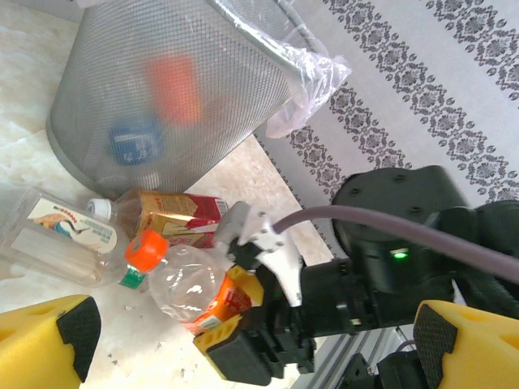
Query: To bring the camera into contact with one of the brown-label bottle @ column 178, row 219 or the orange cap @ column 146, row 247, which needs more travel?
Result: the brown-label bottle
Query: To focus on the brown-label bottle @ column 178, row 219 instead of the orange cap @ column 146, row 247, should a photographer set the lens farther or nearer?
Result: farther
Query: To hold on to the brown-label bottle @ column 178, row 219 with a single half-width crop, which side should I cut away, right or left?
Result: right
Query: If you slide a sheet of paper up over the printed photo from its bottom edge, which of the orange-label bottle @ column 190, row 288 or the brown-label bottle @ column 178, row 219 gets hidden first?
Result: the orange-label bottle
